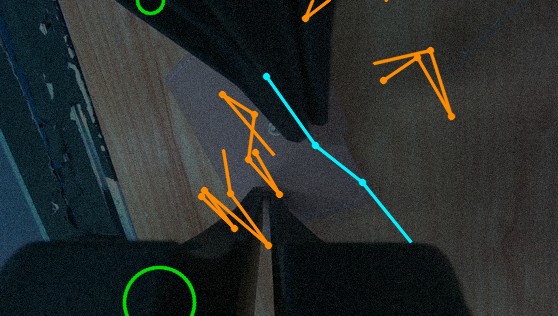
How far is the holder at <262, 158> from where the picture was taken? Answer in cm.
14.5
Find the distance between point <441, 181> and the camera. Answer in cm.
13.8
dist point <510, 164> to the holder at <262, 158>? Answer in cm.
11.3
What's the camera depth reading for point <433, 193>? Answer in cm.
14.1
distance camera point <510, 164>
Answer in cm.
12.5
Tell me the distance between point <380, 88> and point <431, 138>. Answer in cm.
3.4
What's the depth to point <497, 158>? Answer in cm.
12.7
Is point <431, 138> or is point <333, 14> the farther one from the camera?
point <431, 138>
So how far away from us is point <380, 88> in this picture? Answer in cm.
13.5
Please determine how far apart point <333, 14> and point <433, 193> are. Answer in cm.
11.2
